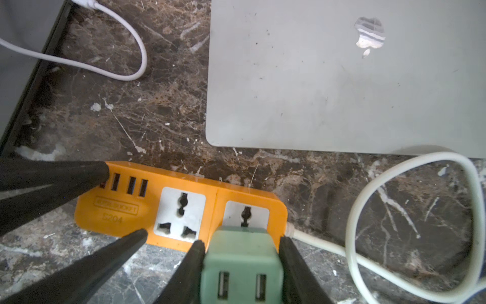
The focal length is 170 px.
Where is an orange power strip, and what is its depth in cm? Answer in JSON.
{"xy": [179, 206], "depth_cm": 12.7}
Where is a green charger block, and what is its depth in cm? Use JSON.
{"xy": [242, 274], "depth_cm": 8.0}
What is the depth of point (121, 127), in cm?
16.1
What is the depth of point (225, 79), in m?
0.155
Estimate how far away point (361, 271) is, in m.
0.168
